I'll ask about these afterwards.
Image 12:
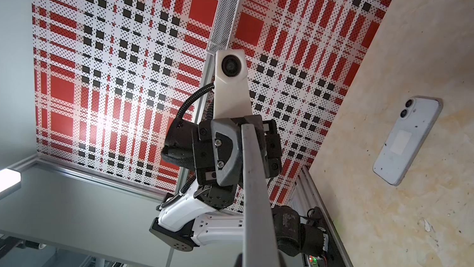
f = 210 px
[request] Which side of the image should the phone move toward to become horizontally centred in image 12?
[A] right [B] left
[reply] [B]
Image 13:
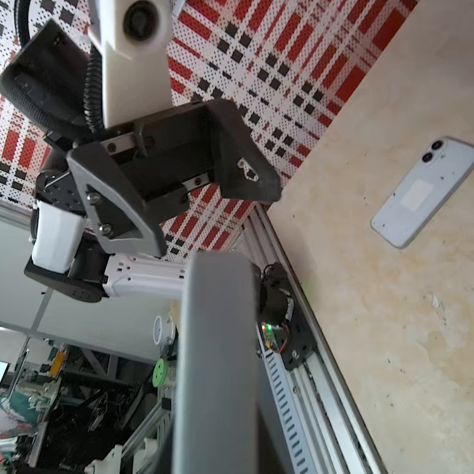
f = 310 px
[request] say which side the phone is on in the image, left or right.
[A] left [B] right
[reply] [B]
